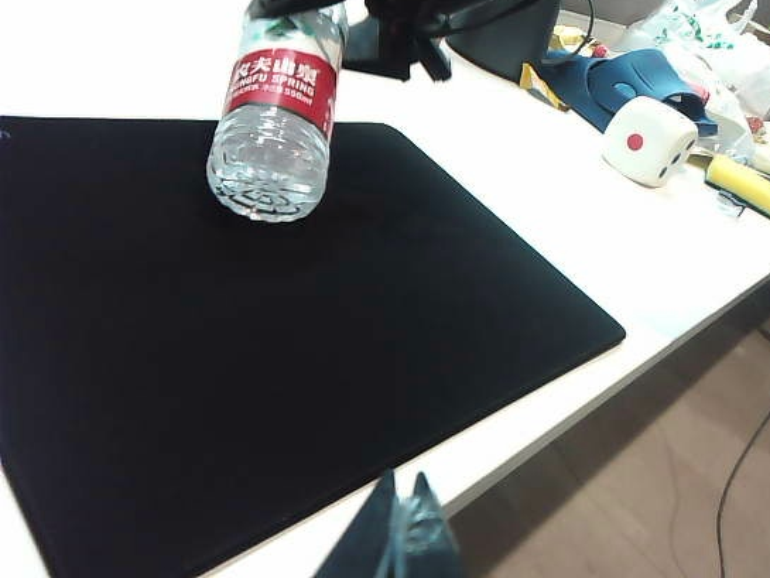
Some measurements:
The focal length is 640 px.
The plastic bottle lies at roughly 343 mm from the camera.
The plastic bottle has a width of 59 mm.
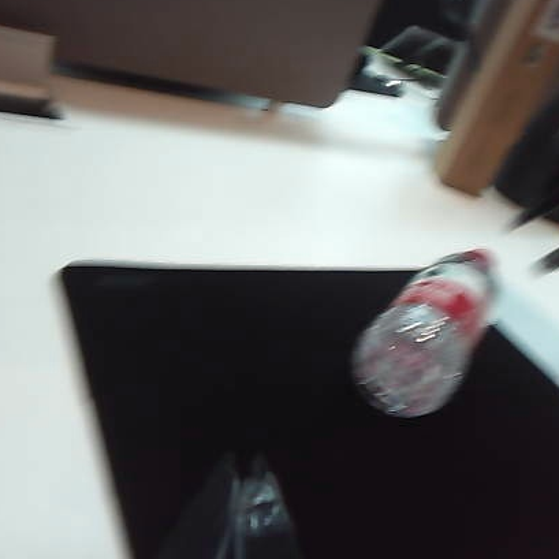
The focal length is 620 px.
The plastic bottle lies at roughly 369 mm from the camera.
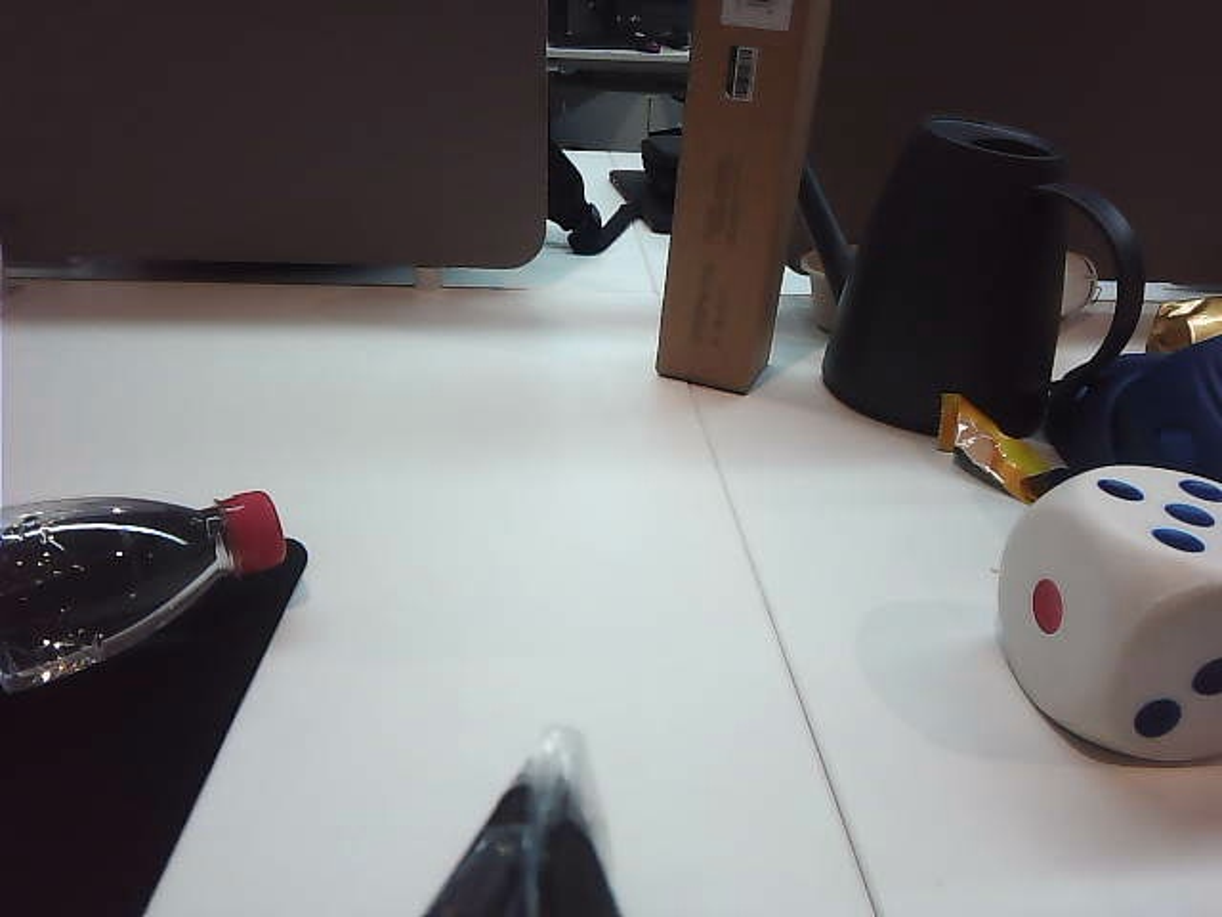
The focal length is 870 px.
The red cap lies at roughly 345 mm from the camera.
